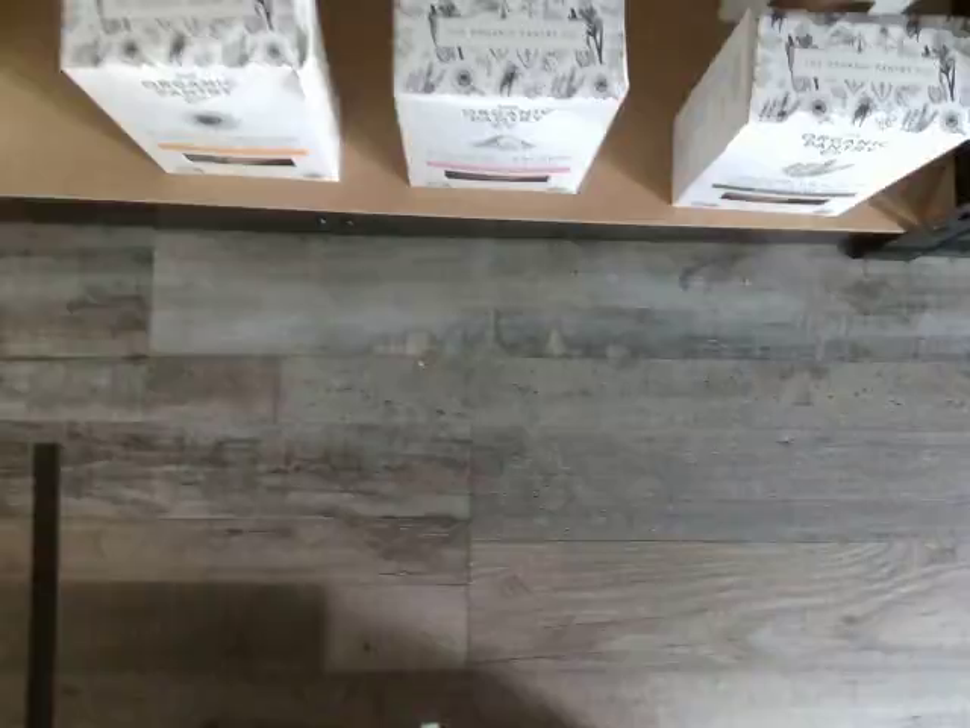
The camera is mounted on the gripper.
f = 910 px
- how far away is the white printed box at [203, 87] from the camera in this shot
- about 48.8 cm
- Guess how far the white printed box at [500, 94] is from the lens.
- about 47.6 cm
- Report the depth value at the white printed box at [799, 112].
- about 47.8 cm
